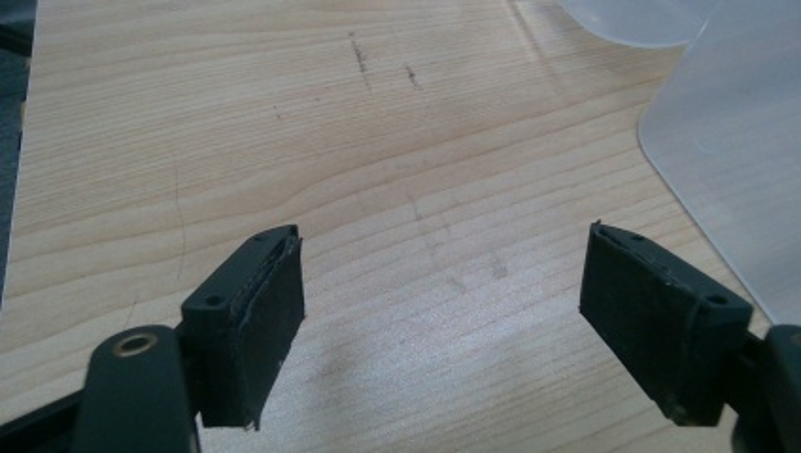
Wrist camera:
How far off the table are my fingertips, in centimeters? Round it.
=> 3
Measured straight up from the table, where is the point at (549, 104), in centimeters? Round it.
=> 0
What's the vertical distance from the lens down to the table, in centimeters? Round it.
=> 14
